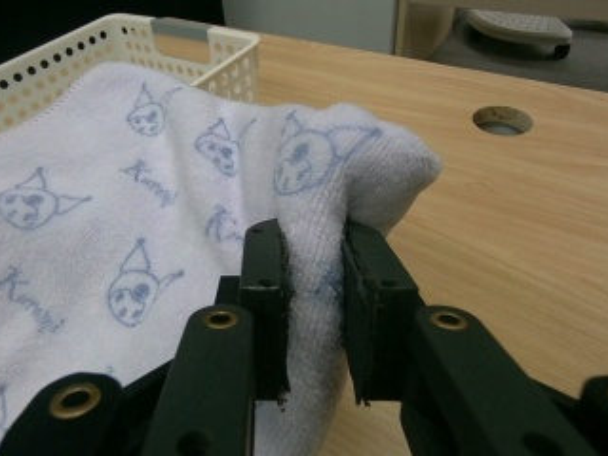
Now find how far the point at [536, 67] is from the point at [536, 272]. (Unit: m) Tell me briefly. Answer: About 1.63 metres apart.
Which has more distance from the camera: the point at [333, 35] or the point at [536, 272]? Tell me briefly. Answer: The point at [333, 35] is further away.
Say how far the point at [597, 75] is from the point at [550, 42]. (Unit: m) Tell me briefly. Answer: My estimate is 0.21 metres.
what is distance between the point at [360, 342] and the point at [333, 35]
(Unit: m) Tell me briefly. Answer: The distance is about 1.60 metres.
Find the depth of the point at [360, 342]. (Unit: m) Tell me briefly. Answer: I'd say 0.08 metres.
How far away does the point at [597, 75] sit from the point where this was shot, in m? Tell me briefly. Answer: 1.53 metres, roughly.
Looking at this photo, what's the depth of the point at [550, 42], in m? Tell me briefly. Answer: I'd say 1.60 metres.
